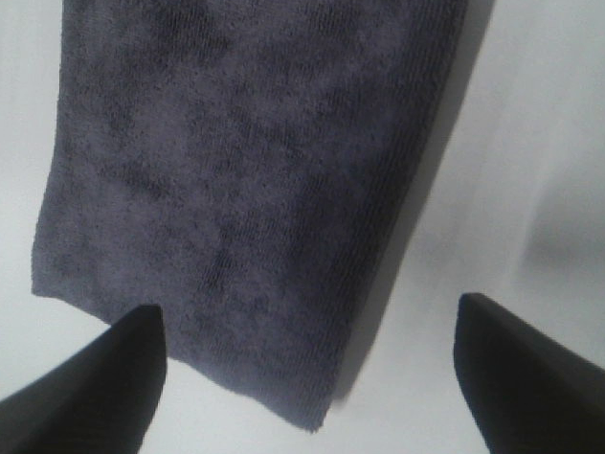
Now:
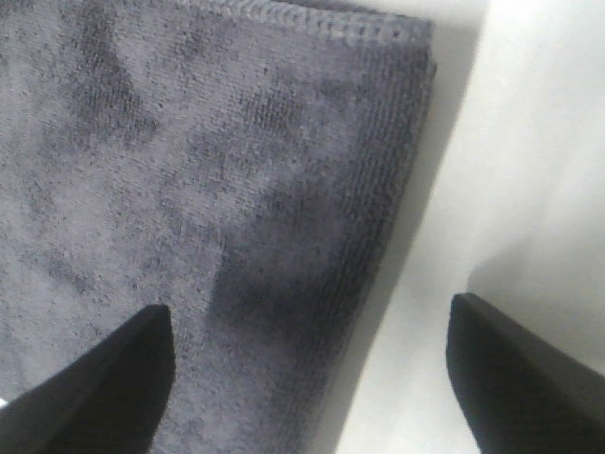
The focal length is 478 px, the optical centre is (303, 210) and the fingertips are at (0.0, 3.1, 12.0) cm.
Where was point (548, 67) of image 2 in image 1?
out of view
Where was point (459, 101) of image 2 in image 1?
[490, 5]
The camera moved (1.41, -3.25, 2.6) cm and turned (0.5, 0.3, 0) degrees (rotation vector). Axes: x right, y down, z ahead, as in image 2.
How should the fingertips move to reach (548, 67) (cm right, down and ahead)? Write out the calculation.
Match in image 1: out of view, so can't triangulate
Depth by eye: about 13.2 cm
Right of the camera = (x - centre x) * depth / focal length = (548 - 303) * 13.2 / 478 = 6.8 cm
Down from the camera = (y - centre y) * depth / focal length = (67 - 210) * 13.2 / 478 = -3.9 cm
From the fingertips = (right, down, depth) - fingertips = (6.8, -3.9, 13.2) - (0.0, 3.1, 12.0) = (6.8, -7.0, 1.2) cm
Between the fingers? no
